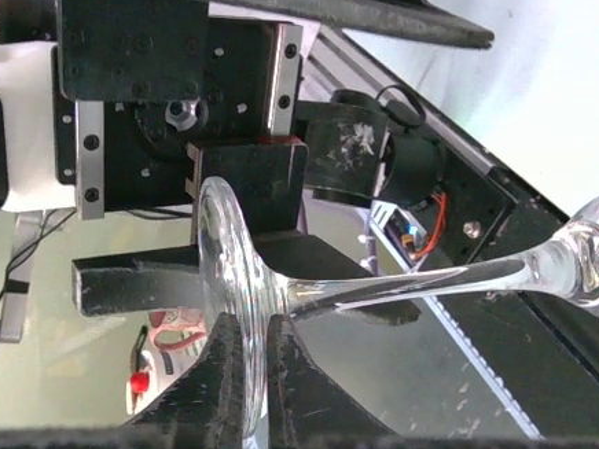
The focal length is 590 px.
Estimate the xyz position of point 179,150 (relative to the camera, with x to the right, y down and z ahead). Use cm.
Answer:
(-4.8, -2.9, 23.3)

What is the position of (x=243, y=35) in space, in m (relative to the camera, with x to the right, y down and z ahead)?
(-0.022, -0.073, 0.231)

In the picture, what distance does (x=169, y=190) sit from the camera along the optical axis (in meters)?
0.238

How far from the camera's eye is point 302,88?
79.5cm

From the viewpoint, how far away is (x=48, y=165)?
212mm

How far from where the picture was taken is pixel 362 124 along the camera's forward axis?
0.459 metres

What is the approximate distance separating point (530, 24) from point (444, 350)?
10.77 inches

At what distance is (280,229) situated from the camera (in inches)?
9.98

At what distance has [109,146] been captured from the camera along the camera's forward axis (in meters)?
0.217

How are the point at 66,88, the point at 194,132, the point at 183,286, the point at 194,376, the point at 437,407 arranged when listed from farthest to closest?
1. the point at 437,407
2. the point at 194,132
3. the point at 183,286
4. the point at 66,88
5. the point at 194,376

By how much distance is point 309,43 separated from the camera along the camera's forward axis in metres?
0.793

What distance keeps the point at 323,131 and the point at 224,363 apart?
0.367m

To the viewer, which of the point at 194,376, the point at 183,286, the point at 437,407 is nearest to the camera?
the point at 194,376

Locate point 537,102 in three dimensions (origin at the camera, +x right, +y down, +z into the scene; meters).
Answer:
(0.182, -0.093, 0.472)

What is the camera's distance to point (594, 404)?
1.270 feet

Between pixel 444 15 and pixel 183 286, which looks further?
pixel 183 286

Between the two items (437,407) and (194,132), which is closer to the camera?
(194,132)

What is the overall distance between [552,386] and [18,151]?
371 mm

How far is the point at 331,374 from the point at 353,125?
297mm

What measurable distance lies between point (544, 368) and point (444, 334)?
0.330 ft

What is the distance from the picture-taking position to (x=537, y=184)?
1.507ft

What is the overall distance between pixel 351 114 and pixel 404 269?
17.3 centimetres

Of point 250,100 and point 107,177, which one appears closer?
point 107,177
